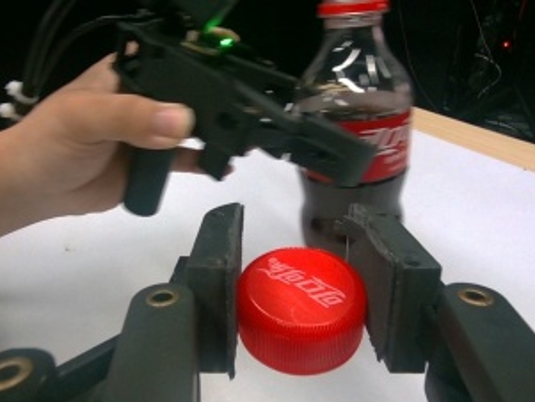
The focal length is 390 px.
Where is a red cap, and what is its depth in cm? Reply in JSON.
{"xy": [301, 292], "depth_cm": 8.4}
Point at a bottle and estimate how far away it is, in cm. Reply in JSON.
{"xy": [354, 84], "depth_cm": 18.4}
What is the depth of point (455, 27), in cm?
139.7
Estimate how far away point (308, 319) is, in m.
0.078
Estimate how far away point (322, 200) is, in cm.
21.3
